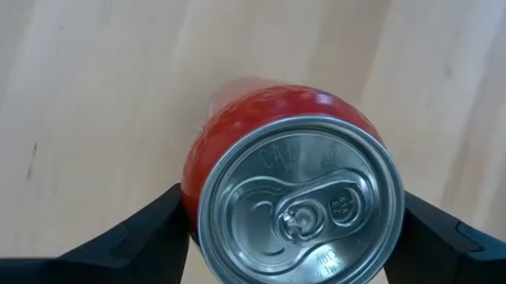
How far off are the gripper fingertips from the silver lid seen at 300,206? 3.0 cm.
